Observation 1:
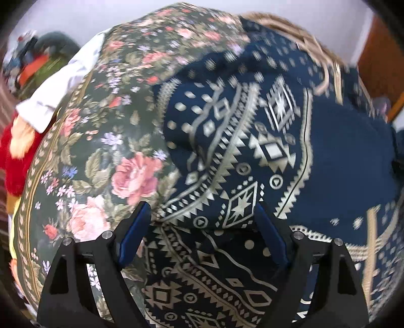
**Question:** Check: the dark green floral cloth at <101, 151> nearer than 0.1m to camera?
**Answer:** no

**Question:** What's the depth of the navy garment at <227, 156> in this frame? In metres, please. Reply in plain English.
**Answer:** From the lens, the navy garment at <227, 156> is about 0.130m away.

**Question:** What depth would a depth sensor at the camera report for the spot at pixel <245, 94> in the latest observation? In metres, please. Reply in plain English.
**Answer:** From where the picture was taken, the spot at pixel <245, 94> in the latest observation is about 0.146m away.

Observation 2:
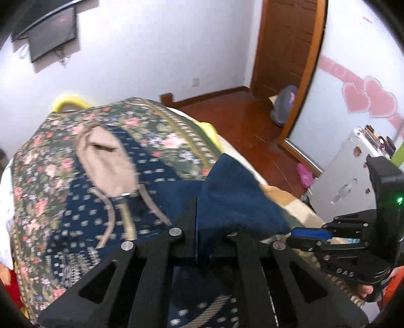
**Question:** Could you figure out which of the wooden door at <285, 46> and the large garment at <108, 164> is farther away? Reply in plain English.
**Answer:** Of the wooden door at <285, 46> and the large garment at <108, 164>, the camera is farther from the wooden door.

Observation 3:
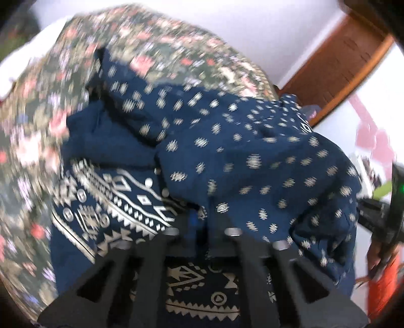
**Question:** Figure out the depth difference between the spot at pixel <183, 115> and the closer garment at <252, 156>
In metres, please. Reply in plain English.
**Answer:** Along the optical axis, the spot at pixel <183, 115> is offset behind the garment at <252, 156> by 0.036m.

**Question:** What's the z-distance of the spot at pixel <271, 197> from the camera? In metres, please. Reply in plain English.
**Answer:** The spot at pixel <271, 197> is at a depth of 0.147m.

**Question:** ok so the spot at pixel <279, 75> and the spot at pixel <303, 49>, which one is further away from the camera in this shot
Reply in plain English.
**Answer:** Of the spot at pixel <279, 75> and the spot at pixel <303, 49>, the more distant from the viewpoint is the spot at pixel <279, 75>.

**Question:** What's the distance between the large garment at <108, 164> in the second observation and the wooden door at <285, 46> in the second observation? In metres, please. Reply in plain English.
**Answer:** Straight-line distance, the large garment at <108, 164> in the second observation to the wooden door at <285, 46> in the second observation: 1.949m.

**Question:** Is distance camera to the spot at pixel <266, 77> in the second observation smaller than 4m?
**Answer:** yes

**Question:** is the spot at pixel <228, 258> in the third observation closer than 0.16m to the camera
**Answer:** yes

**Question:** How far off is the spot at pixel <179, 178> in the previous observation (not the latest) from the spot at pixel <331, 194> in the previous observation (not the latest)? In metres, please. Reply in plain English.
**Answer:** Measured point to point, the spot at pixel <331, 194> in the previous observation (not the latest) and the spot at pixel <179, 178> in the previous observation (not the latest) are 0.891m apart.

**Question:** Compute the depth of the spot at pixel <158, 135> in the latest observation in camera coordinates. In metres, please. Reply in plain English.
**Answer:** The range from the camera to the spot at pixel <158, 135> in the latest observation is 0.155m.

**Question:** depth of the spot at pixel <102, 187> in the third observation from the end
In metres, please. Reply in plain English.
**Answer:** In camera coordinates, the spot at pixel <102, 187> in the third observation from the end has a depth of 0.148m.

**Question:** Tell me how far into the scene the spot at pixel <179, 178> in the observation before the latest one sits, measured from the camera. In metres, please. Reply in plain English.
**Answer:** The z-distance from the camera to the spot at pixel <179, 178> in the observation before the latest one is 0.295m.

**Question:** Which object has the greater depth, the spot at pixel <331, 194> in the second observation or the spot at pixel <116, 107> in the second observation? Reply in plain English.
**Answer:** Measured from the camera, the farther of the spot at pixel <331, 194> in the second observation and the spot at pixel <116, 107> in the second observation is the spot at pixel <331, 194> in the second observation.

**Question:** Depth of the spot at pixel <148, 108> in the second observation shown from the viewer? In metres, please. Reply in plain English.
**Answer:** The z-distance from the camera to the spot at pixel <148, 108> in the second observation shown is 0.504m.

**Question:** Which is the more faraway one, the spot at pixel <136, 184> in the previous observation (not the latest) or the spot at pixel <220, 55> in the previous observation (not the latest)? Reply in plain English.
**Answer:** Measured from the camera, the farther of the spot at pixel <136, 184> in the previous observation (not the latest) and the spot at pixel <220, 55> in the previous observation (not the latest) is the spot at pixel <220, 55> in the previous observation (not the latest).

